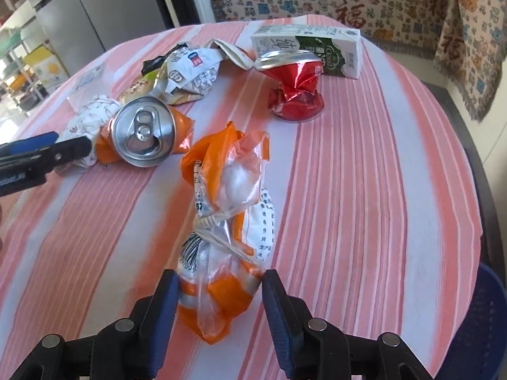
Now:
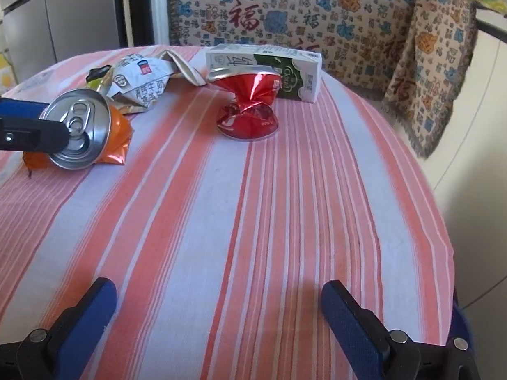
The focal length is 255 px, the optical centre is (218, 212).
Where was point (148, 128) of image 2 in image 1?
[207, 115]
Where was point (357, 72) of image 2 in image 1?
[406, 30]
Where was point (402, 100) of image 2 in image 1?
[453, 59]
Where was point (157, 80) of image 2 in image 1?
[209, 69]
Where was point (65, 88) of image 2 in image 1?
[120, 78]
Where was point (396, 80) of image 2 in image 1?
[445, 38]
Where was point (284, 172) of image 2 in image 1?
[328, 154]
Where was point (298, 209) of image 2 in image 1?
[339, 189]
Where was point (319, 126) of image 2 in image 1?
[362, 105]
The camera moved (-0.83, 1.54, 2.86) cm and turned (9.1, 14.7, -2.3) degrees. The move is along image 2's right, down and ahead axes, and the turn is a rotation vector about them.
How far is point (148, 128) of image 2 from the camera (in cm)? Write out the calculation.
In image 1: (207, 115)
Lens distortion: too large to triangulate
Depth by eye ≈ 20.4 cm
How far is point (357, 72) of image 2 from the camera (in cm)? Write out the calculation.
In image 1: (406, 30)
Lens distortion: too large to triangulate
Depth by eye ≈ 79.1 cm
